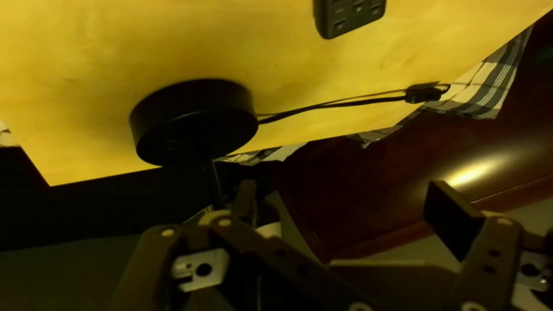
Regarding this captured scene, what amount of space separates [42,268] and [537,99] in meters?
2.99

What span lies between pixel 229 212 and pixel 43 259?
8.962 feet

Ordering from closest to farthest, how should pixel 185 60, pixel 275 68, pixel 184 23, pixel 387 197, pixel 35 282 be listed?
pixel 184 23 → pixel 185 60 → pixel 275 68 → pixel 387 197 → pixel 35 282

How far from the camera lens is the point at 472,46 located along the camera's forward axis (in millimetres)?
389

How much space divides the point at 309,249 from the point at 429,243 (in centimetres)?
76.6

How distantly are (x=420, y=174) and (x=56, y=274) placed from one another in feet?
8.06

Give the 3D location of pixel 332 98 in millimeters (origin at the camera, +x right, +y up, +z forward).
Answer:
(67, 73, 397)

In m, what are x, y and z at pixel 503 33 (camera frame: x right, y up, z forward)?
(0.273, 0.149, 0.385)

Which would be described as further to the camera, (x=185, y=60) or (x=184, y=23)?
(x=185, y=60)

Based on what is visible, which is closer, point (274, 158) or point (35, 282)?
point (274, 158)

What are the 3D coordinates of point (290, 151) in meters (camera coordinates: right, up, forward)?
(0.070, 0.029, 1.770)

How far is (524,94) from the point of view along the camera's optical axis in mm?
1302

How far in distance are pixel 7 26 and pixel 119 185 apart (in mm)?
1942

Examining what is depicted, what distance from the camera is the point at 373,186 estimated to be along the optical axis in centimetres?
166.6

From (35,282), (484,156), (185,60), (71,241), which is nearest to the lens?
(185,60)

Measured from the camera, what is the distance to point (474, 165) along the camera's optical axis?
143.2cm

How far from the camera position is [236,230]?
111mm

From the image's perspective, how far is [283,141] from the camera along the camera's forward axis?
1.598 feet

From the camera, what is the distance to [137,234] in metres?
2.74

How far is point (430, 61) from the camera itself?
1.283ft

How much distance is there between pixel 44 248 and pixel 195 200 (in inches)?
42.63

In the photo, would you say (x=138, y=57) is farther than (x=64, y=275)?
No

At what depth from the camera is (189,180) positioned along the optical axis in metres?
2.15
